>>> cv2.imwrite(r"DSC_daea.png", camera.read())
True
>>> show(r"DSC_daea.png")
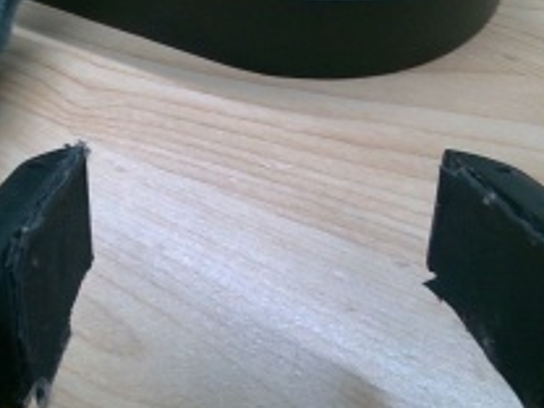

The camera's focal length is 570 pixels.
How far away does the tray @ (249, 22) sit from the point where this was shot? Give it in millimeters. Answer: 168mm.
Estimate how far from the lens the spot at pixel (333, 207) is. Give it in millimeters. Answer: 153mm.
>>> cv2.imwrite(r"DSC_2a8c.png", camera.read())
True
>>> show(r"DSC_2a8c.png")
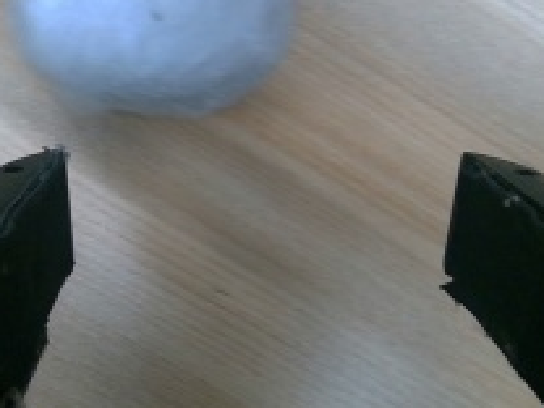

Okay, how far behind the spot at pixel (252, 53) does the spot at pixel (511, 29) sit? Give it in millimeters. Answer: 45mm.
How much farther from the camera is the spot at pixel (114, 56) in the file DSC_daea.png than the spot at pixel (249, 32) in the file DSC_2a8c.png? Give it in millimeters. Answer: 93mm.
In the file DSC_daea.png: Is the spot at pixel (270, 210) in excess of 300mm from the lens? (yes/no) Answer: No.
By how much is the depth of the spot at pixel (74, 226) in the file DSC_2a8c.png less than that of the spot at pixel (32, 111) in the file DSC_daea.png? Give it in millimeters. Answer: 28mm.
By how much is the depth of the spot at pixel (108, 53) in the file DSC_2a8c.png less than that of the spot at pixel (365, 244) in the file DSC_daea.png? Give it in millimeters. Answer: 61mm.
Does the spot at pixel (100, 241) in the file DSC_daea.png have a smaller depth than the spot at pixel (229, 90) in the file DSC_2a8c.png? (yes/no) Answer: No.
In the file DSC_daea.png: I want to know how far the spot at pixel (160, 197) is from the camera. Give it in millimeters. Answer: 152mm.
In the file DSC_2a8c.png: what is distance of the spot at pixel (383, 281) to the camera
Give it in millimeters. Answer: 148mm.
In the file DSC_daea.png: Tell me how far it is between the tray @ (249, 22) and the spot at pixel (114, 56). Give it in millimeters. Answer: 50mm.
